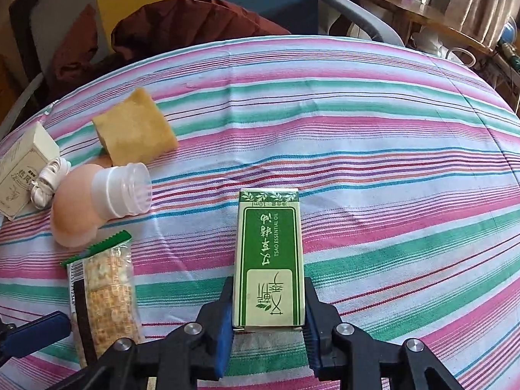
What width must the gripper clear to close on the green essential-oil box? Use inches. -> 1.2 inches
